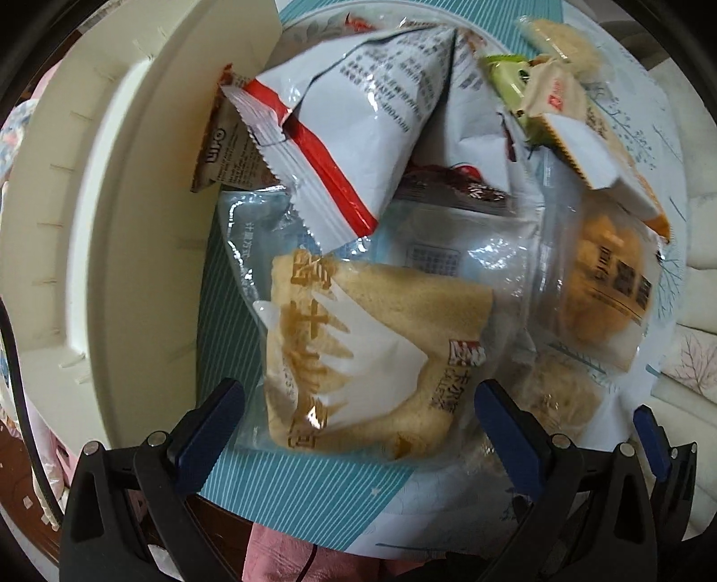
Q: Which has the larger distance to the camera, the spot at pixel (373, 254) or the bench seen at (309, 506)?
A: bench seen at (309, 506)
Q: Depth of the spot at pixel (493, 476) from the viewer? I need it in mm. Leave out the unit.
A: 135
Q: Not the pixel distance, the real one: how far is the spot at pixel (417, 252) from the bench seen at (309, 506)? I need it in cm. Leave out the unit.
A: 17.0
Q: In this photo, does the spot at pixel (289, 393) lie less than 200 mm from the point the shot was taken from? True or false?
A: true
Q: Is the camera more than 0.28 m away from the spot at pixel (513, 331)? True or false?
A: false
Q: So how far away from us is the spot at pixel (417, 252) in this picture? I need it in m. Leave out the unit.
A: 0.114
